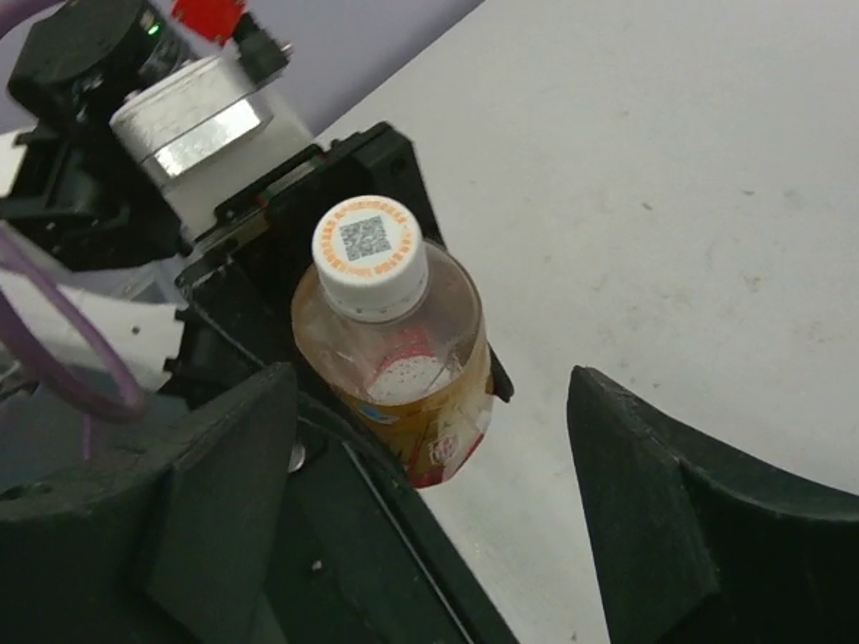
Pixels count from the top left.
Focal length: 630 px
Decreasing the gripper's distance from the bottle at (386, 305) requires a lateral move to the left.
The translation of the white cap at (369, 249) that puts it where the bottle at (386, 305) is, in camera coordinates, is 0.004 meters to the right, 0.015 meters down and 0.006 meters forward.
